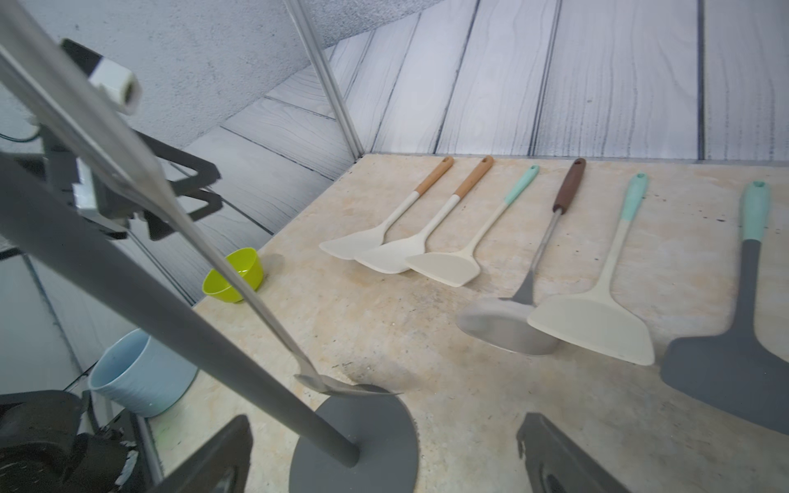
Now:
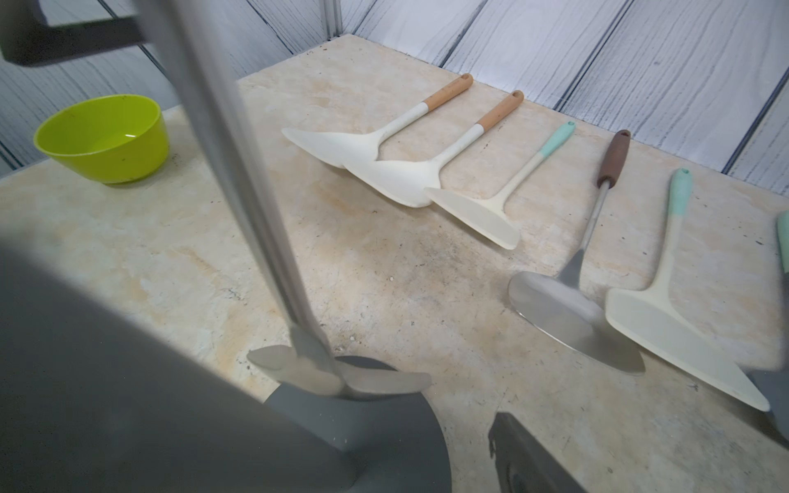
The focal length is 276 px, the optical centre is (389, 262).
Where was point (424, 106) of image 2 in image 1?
[415, 193]
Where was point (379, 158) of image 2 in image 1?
[384, 242]
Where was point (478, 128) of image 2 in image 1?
[454, 197]
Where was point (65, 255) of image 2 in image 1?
hidden
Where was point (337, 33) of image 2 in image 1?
[360, 155]
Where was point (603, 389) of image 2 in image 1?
[547, 376]
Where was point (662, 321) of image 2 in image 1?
[592, 312]
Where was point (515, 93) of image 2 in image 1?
[485, 158]
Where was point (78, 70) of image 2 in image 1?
[219, 241]
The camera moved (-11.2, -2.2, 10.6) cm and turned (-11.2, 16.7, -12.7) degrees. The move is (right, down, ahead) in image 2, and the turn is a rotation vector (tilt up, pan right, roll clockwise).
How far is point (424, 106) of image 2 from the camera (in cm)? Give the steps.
In image 1: (415, 193)
Lens distortion: small, but non-square pixels can throw off triangulation
Depth ~ 40.3 cm
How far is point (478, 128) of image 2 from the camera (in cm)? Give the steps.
In image 1: (454, 197)
Lens distortion: small, but non-square pixels can throw off triangulation
Depth ~ 37.3 cm
